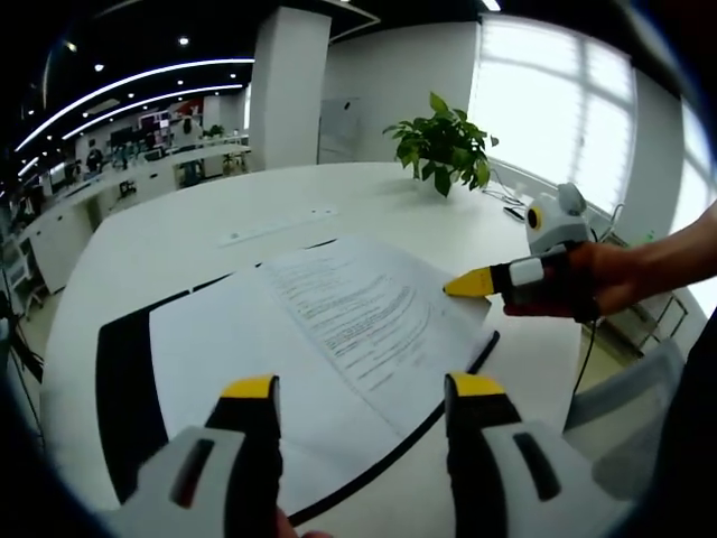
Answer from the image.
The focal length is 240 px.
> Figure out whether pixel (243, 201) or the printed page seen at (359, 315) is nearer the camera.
the printed page seen at (359, 315)
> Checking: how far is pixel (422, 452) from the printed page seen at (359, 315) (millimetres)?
~168 mm
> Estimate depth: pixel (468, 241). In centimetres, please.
~50.8 cm
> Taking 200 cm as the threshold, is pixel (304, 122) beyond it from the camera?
yes
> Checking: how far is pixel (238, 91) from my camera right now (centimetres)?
~487.4 cm
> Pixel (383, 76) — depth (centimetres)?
~224.2 cm
